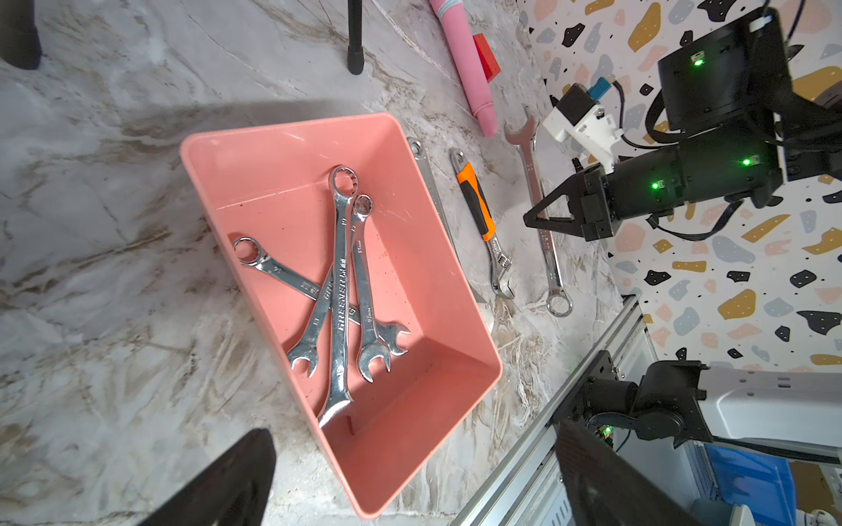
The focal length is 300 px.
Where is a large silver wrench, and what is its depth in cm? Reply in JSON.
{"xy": [337, 400], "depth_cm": 24.9}
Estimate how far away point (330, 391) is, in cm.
24.7
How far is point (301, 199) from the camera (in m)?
0.27
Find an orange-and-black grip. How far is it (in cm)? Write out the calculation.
Pixel: (466, 178)
Endpoints: (463, 169), (491, 237)
Apparent size = √((491 - 463)² + (237 - 169)²) = 74 px
True size ≈ 9.3 cm
Depth = focal length · true size / apparent size = 300 · 9.3 / 74 = 37.7 cm
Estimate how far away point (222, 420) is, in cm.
20.9
